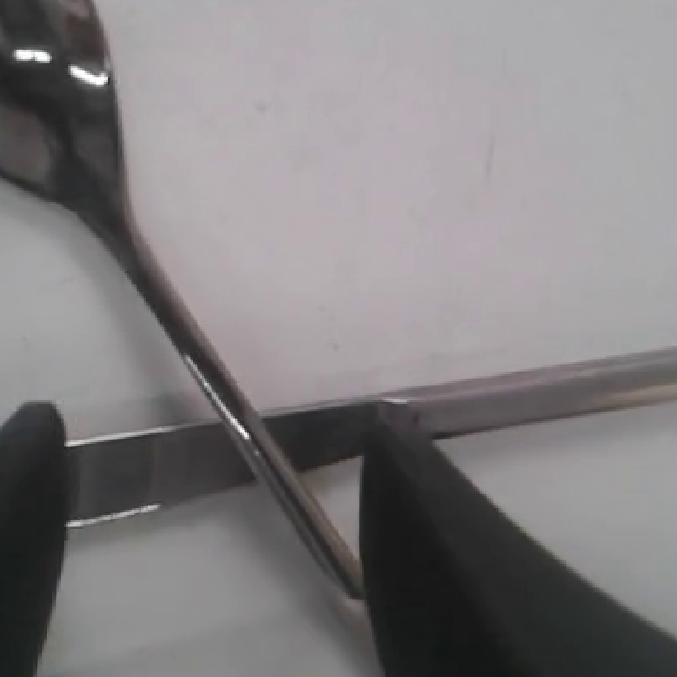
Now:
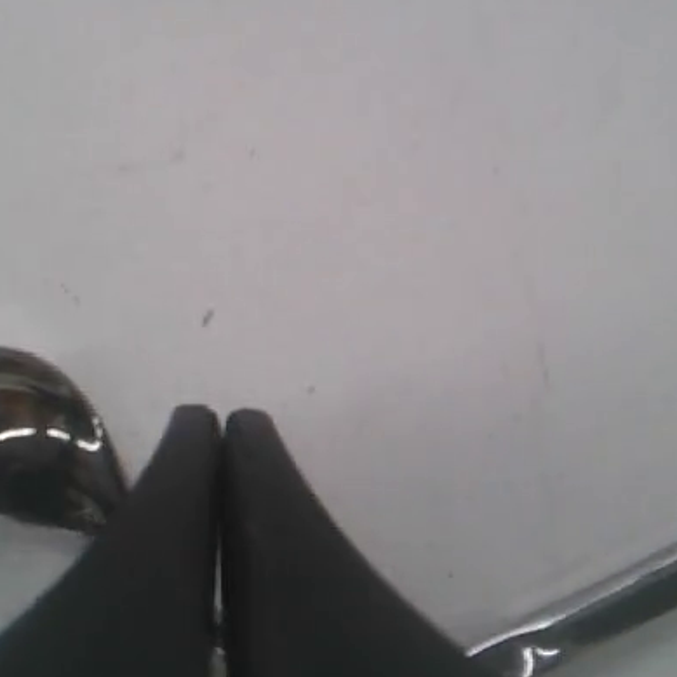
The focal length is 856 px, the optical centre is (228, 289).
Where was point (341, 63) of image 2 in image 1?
out of view
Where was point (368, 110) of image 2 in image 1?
out of view
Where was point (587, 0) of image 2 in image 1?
out of view
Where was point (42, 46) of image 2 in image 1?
out of view
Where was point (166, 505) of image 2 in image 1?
on the gripper
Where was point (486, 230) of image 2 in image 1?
out of view
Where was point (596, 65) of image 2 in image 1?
out of view
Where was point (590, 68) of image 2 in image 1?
out of view
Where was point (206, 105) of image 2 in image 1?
out of view
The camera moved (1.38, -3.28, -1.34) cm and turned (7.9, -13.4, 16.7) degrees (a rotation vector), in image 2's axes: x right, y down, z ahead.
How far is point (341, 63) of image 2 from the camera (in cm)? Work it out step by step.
In image 1: out of view, so can't triangulate
Depth by eye ≈ 14.5 cm
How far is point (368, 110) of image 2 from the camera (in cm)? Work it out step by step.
In image 1: out of view, so can't triangulate
Depth by eye ≈ 14.6 cm
